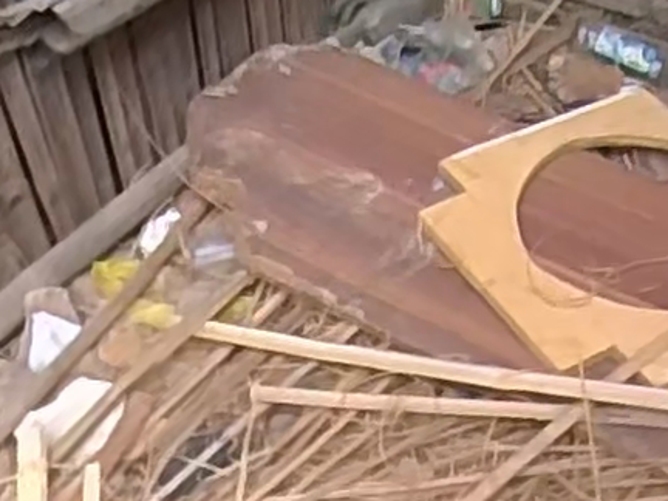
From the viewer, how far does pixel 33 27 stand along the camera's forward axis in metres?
1.204

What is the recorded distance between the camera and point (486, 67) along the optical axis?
163.0cm

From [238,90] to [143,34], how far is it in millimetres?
181

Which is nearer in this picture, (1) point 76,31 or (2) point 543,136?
(1) point 76,31

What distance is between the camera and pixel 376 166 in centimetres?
142.5

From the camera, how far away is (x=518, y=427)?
1.109m

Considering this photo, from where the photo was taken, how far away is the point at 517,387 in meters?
1.129

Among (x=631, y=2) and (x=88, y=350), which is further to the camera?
(x=631, y=2)

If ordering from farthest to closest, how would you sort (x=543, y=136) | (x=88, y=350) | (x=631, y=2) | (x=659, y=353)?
(x=631, y=2), (x=543, y=136), (x=88, y=350), (x=659, y=353)

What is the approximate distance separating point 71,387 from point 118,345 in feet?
0.256

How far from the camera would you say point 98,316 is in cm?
129.7

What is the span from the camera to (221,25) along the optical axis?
1.546 metres

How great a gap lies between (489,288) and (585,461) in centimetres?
24.3

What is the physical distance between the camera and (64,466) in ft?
3.667

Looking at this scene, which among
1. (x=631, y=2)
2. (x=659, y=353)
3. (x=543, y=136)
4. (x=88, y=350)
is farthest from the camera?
(x=631, y=2)

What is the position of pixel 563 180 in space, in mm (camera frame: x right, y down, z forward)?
(298, -91, 1370)

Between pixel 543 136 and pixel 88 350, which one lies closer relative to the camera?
pixel 88 350

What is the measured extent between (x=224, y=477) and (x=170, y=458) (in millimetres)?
65

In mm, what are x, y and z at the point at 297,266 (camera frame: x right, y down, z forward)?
(-41, 20, 1321)

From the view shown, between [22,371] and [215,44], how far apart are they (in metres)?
0.555

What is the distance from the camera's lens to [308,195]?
1.400 metres

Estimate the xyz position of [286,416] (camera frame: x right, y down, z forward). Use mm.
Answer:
(-48, 178, 1166)

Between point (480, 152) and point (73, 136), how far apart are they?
49.9cm
